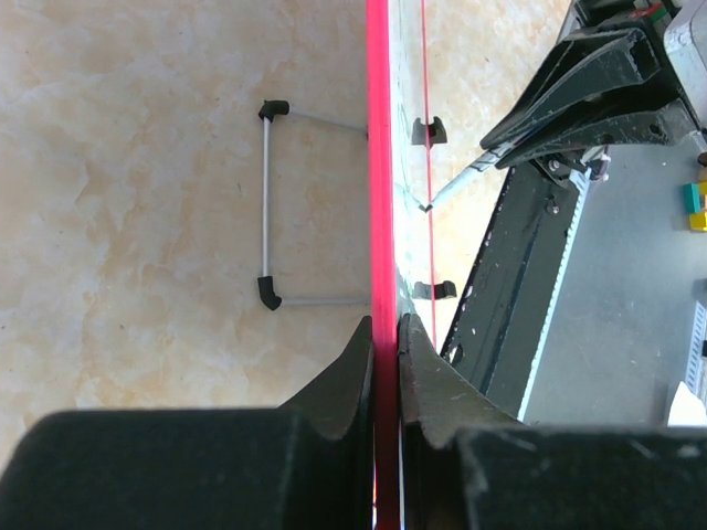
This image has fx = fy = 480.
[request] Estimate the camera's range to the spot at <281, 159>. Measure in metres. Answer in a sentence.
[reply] Its depth is about 0.37 m.
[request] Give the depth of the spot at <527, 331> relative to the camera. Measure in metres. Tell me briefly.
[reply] Maybe 0.50 m.
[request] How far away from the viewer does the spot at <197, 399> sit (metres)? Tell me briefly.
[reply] 0.32 m, roughly.
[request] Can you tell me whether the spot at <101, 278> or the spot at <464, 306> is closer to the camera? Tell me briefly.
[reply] Looks like the spot at <101, 278>.
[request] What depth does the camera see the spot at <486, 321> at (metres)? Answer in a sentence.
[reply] The spot at <486, 321> sits about 0.48 m away.
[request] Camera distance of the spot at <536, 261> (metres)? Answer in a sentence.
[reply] I'd estimate 0.53 m.
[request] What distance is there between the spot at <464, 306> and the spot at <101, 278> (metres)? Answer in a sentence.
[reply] It's about 0.31 m.
